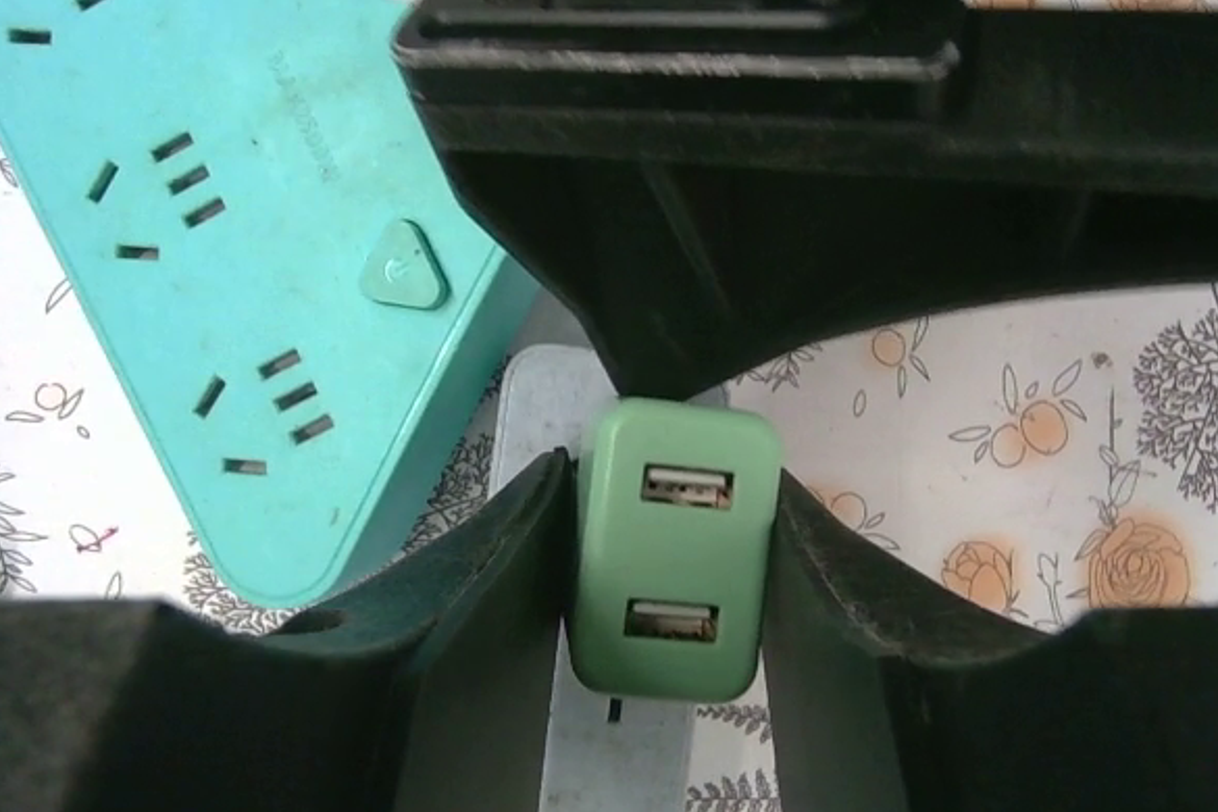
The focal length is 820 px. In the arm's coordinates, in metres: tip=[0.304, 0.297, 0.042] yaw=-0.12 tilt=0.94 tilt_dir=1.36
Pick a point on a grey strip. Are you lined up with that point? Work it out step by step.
Grey strip: at (623, 785)
Where the gripper would land if it went straight down: (658, 476)
Error right in the image: about -0.006 m
Error up in the image: about -0.058 m
Image right, in the arm's axes = (cos(yaw), sin(yaw)) = (cos(-0.12), sin(-0.12)) = (0.993, -0.120)
Image up, in the arm's axes = (-sin(yaw), cos(yaw)) = (0.120, 0.993)
Move = error right * image right + error up * image up = -0.006 * (0.993, -0.120) + (-0.058) * (0.120, 0.993) = (-0.013, -0.057) m
New position = tip + move = (0.304, 0.297) + (-0.013, -0.057) = (0.291, 0.240) m
Length of the move = sqrt((-0.013)^2 + (-0.057)^2) = 0.058 m
Lined up (within 0.02 m)? 0.058 >= 0.02, so no
